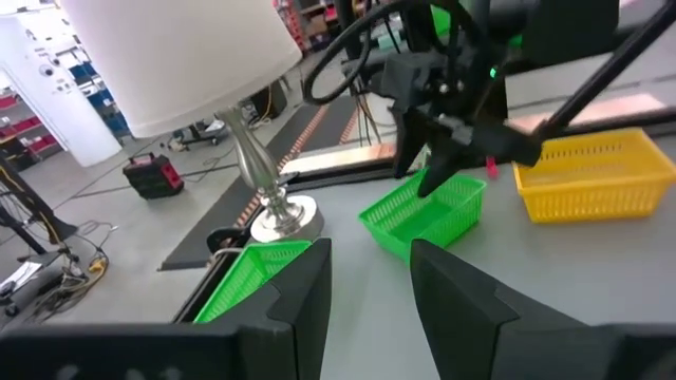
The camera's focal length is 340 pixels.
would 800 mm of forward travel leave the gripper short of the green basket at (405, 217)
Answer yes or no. No.
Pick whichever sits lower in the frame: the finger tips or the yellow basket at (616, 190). The finger tips.
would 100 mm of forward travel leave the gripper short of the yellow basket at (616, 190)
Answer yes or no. Yes.
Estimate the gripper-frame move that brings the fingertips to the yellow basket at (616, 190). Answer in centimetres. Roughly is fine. 31 right, 8 down, 28 forward
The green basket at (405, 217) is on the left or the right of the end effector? right
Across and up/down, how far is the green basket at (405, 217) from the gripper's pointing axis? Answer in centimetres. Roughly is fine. 9 right, 16 down
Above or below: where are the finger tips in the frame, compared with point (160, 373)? Above.
